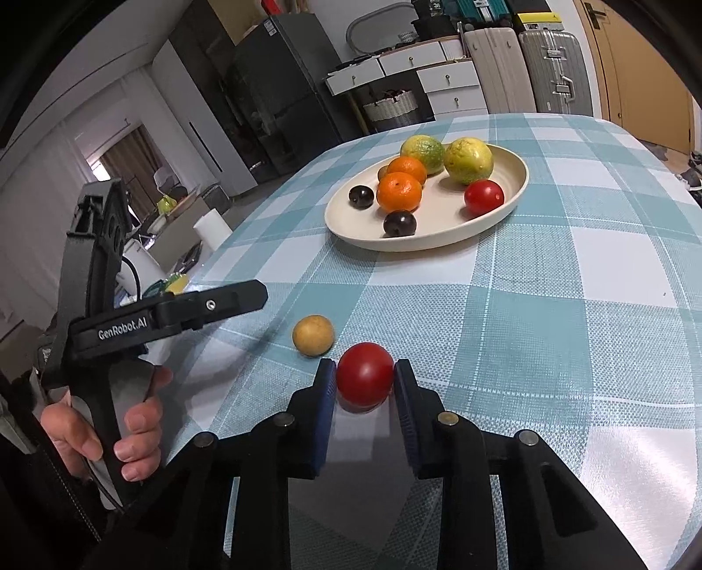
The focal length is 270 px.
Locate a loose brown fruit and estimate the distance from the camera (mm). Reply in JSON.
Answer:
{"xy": [313, 335], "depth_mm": 159}

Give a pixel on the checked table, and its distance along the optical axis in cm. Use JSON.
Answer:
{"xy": [570, 285], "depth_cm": 12.8}

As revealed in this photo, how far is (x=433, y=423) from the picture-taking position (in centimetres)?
7.8

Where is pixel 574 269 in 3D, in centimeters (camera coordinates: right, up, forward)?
(13.5, 2.2, 13.3)

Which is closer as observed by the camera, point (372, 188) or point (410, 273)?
point (410, 273)

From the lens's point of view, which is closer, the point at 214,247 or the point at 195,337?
the point at 195,337

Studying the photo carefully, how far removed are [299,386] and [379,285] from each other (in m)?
0.09

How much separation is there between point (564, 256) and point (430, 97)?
65.46 inches

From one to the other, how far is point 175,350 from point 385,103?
1.75m

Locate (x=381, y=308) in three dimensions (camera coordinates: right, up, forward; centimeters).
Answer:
(1.1, -0.3, 18.0)

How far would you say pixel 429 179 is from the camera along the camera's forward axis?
0.889ft

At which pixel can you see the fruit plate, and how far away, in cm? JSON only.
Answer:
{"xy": [438, 239], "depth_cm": 17.0}

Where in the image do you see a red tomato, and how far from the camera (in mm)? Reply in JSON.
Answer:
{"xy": [365, 373], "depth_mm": 118}

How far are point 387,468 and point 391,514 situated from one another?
0.02 m

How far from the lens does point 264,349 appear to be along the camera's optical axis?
7.86 inches

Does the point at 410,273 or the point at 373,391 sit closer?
the point at 373,391

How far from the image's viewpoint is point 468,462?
5.8 centimetres

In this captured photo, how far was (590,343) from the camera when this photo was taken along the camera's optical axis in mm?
102

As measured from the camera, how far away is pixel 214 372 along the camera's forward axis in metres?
0.21

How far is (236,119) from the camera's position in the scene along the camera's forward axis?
1983 millimetres

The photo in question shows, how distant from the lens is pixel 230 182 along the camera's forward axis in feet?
9.16
